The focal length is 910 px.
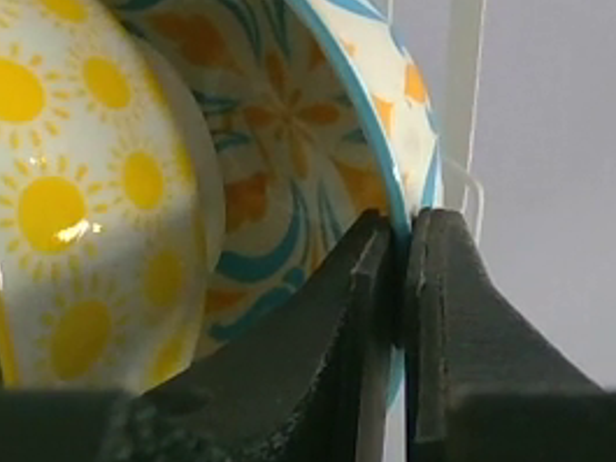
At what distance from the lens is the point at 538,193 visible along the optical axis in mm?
641

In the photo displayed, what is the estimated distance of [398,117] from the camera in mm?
141

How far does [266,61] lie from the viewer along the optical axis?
0.18 metres

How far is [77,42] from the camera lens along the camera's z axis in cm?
13.1

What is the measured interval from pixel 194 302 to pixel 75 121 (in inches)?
1.43

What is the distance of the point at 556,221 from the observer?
25.46 inches

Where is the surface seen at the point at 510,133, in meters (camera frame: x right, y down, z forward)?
(0.142, -0.068, 0.628)

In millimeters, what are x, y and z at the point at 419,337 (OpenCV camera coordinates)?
(11, 11, 92)

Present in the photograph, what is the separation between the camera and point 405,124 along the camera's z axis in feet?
0.47

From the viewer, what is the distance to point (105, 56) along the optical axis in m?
0.13

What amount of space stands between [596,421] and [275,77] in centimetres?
15.0

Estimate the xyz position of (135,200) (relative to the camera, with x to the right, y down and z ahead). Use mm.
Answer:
(-23, -4, 131)

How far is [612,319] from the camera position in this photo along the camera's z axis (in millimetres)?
667

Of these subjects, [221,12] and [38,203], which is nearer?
[38,203]

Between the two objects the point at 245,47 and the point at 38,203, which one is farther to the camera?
the point at 245,47

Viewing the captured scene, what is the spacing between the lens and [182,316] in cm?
14.4

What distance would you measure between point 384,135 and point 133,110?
3.6 cm

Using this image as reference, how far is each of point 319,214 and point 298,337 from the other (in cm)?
9.0

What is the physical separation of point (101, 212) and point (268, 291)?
0.240ft
